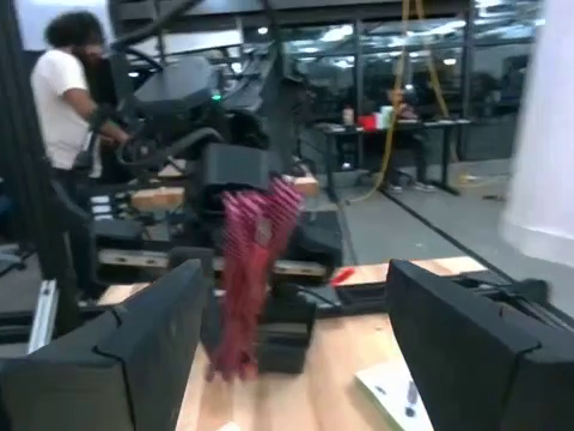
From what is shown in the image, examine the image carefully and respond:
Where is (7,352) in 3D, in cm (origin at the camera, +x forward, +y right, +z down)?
(58.7, -44.3, 21.8)

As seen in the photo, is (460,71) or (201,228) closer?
(201,228)

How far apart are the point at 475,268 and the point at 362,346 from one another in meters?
0.328

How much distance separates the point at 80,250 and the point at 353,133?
13.052ft

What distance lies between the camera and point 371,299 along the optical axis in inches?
25.85

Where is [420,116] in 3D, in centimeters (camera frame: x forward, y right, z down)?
(442.4, 148.6, -110.4)

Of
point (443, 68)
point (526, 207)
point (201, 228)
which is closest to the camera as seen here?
point (526, 207)

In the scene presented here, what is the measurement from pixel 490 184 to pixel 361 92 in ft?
5.945

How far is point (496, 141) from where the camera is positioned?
15.691ft

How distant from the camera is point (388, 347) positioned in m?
0.557

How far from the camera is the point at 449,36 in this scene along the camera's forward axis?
4399 millimetres

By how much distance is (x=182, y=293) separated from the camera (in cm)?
7.9

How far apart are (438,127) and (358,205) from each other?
1.285 metres

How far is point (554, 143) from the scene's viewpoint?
0.722 feet

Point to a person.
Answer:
(65, 97)

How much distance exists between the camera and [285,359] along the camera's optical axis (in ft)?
1.677

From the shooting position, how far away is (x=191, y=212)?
0.275m

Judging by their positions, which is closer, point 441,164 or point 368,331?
point 368,331
